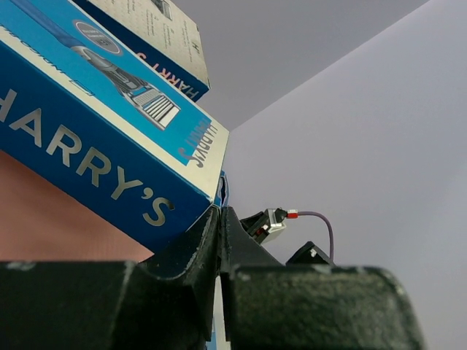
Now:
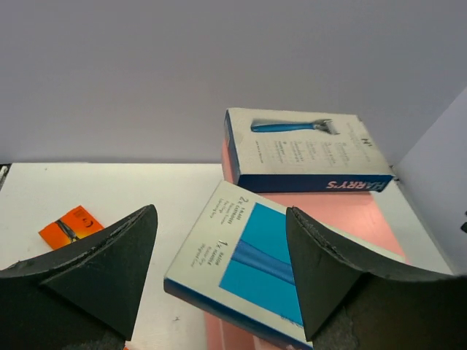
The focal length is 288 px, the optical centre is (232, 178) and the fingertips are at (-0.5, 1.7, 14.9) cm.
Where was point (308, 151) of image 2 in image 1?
[126, 2]
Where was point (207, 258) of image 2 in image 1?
out of view
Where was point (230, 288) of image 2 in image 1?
out of view
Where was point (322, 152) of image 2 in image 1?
[143, 17]
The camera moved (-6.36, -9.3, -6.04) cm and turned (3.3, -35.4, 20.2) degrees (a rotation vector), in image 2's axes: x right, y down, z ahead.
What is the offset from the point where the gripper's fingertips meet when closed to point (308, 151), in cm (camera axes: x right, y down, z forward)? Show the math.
Same point in image 1: (126, 2)
Lens distortion: small
Corrected for the turn = (126, 2) rotated by (-3.3, 35.4, -20.2) degrees = (260, 49)
Shift in y = 49 - 151 = -102 px
Pixels from centre = 49 - 178 = -129 px
Depth = (focal length · move down - pixels from centre · move ahead) / shift = (288 · (-9.3) - (-129) · (-6.04)) / (-102) = (-2678.4 - 779.16) / (-102) = -3457.56 / (-102) = 33.9 cm
Right of the camera = (x - centre x) · depth / focal length = (308 - 232) · 33.9 / 288 = 8.9 cm
Down from the camera = (y - centre y) · depth / focal length = (151 - 178) · 33.9 / 288 = -3.2 cm
Offset = (right, down, depth) - fingertips = (8.9, -3.2, 33.9) - (-0.5, 1.7, 14.9) = (9.4, -4.9, 19.0) cm
Would the fingertips close on that exact spot? no
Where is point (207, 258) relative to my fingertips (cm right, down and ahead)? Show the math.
Same point in image 1: out of view, so can't triangulate
Depth by eye ≈ 23.1 cm
Right of the camera = (x - centre x) · depth / focal length = (207 - 232) · 23.1 / 288 = -2.0 cm
Down from the camera = (y - centre y) · depth / focal length = (258 - 178) · 23.1 / 288 = 6.4 cm
Offset = (right, down, depth) - fingertips = (-2.0, 6.4, 23.1) - (-0.5, 1.7, 14.9) = (-1.5, 4.7, 8.2) cm
Would the fingertips close on that exact spot? no
